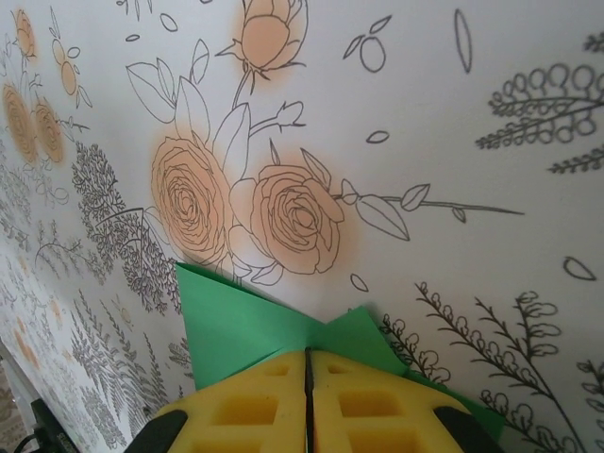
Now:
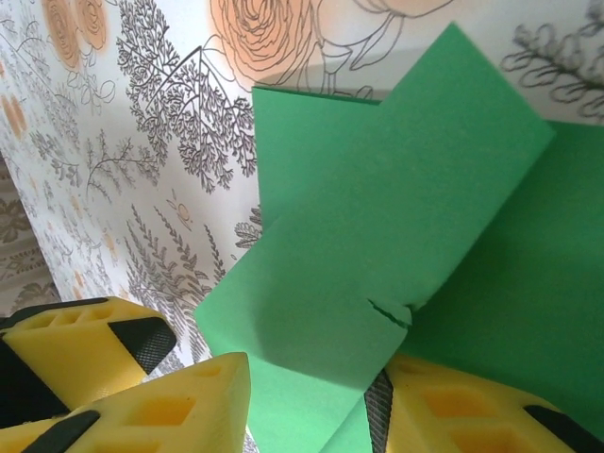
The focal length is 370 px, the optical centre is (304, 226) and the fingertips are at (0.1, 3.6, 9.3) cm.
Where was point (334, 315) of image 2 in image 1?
out of view
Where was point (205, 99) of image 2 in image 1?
[145, 245]
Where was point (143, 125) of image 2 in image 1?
[93, 237]
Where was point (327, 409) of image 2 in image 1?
out of view
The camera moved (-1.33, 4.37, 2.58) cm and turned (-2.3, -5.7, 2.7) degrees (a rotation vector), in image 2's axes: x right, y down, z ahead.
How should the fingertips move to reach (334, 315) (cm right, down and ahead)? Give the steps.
In image 1: out of view, so can't triangulate
Depth by eye ≈ 8.2 cm
Right of the camera = (x - centre x) × depth / focal length = (334 - 304) × 8.2 / 370 = 0.7 cm
Down from the camera = (y - centre y) × depth / focal length = (315 - 226) × 8.2 / 370 = 2.0 cm
Offset = (right, down, depth) - fingertips = (0.7, 2.0, 8.2) - (0.1, 3.6, 9.3) = (0.6, -1.6, -1.1) cm
Between the fingers? no
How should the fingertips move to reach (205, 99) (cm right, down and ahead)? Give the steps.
In image 1: (145, 245)
Lens distortion: small
Corrected for the turn = (145, 245) rotated by (2.3, 5.7, -2.7) degrees = (188, 236)
Shift in y = 236 - 99 = 137 px
Pixels from centre = 236 - 226 = 10 px
Depth = (focal length × move down - pixels from centre × move ahead) / shift = (370 × 4.37 - 10 × 2.58) / 137 = (1616.9 - 25.8) / 137 = 1591.1 / 137 = 11.6 cm
Right of the camera = (x - centre x) × depth / focal length = (205 - 304) × 11.6 / 370 = -3.1 cm
Down from the camera = (y - centre y) × depth / focal length = (99 - 226) × 11.6 / 370 = -4.0 cm
Offset = (right, down, depth) - fingertips = (-3.1, -4.0, 11.6) - (0.1, 3.6, 9.3) = (-3.2, -7.6, 2.3) cm
Between the fingers? no
